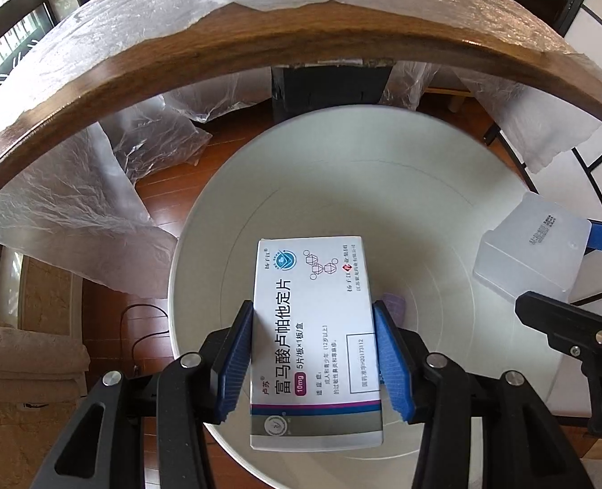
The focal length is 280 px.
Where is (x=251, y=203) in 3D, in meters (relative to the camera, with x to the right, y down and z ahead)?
(-0.032, -0.027, 0.175)

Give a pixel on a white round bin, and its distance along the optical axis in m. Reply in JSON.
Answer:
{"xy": [426, 202], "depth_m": 0.210}

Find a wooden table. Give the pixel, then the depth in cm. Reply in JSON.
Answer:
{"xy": [207, 54], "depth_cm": 6.8}

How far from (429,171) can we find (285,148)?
0.110 meters

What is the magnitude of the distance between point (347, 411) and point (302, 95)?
0.161 metres

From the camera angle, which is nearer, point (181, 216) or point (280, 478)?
point (280, 478)

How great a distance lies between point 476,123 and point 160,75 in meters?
1.527

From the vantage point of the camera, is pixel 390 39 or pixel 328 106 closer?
pixel 390 39

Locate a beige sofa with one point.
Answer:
(9, 367)

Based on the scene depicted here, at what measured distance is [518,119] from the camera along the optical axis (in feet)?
1.024

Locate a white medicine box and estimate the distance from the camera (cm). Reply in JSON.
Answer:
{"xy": [314, 344], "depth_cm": 8.6}

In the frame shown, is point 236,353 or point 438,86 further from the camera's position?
point 438,86

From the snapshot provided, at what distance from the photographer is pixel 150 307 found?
0.813 m

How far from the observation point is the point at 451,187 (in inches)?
7.55

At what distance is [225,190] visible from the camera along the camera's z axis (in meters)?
0.152

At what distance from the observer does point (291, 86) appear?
0.140 meters

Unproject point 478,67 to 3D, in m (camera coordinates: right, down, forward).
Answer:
(0.078, -0.079, 0.084)

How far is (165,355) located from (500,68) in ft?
3.176

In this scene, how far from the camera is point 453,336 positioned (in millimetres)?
218

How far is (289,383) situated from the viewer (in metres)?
0.080

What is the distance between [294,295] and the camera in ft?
0.314
